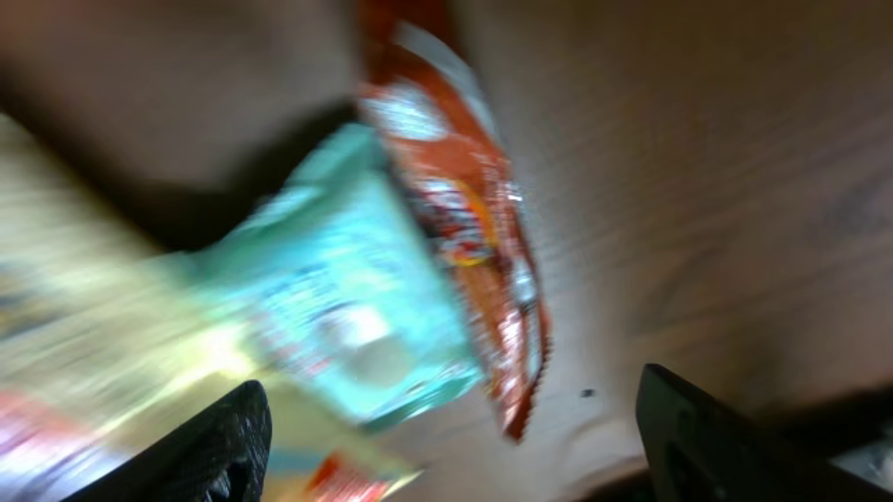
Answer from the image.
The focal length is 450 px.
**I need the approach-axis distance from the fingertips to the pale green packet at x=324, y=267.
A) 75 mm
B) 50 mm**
B

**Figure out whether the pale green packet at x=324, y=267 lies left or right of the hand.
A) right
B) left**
B

